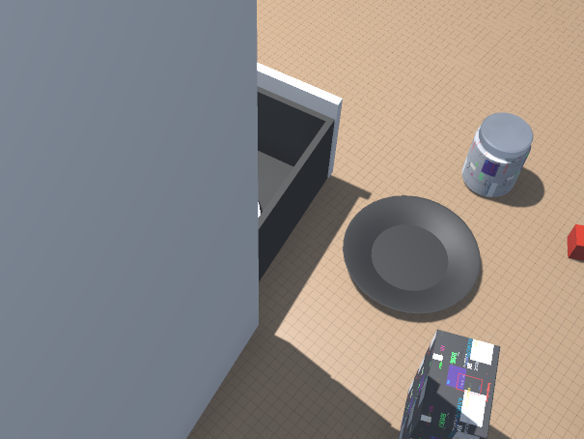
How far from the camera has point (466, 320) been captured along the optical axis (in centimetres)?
87.3

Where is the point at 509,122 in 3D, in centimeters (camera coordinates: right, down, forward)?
(27.9, -12.5, 92.5)

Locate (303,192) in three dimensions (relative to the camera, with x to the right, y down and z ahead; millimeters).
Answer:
(14, -33, 887)

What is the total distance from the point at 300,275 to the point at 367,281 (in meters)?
0.084

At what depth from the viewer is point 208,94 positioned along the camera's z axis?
18.17 inches

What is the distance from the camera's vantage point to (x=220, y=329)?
0.718 metres

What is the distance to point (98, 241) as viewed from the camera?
41.2 centimetres

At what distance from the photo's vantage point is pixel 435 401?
64.5 cm

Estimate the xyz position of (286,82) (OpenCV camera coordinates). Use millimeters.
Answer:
(-7, -164, 867)

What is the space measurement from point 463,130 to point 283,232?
0.342 metres

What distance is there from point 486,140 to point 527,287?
192 millimetres

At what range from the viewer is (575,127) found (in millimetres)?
1057

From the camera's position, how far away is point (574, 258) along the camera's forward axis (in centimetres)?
92.6

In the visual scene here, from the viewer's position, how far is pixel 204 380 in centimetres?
74.4

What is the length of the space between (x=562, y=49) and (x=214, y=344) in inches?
30.47

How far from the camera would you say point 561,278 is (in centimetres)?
91.1
